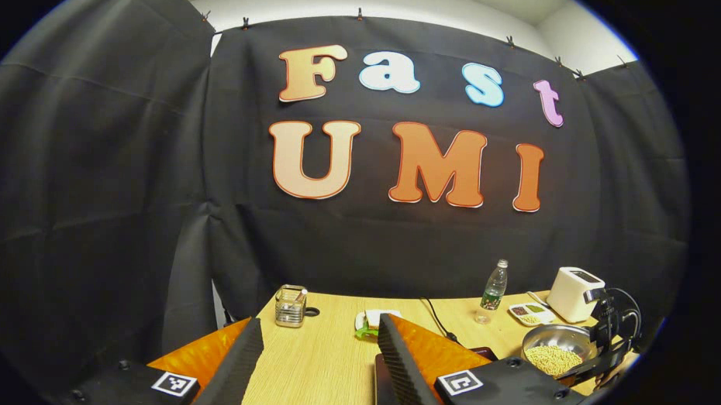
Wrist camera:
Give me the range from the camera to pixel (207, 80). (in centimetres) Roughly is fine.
The distance between the lens and pixel (207, 80) is 85 centimetres.
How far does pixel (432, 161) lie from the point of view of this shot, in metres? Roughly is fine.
Relative to the camera, pixel (432, 161) sits at a depth of 0.87 metres.
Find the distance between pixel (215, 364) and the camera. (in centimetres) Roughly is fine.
From the lens, pixel (215, 364) is about 7 centimetres away.
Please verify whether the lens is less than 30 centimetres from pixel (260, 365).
No
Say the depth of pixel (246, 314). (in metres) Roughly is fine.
From where the picture was taken, pixel (246, 314) is about 0.94 metres away.
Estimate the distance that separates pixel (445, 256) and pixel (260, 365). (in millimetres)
The direct distance between pixel (445, 256) and pixel (260, 365) works out to 734 millimetres.
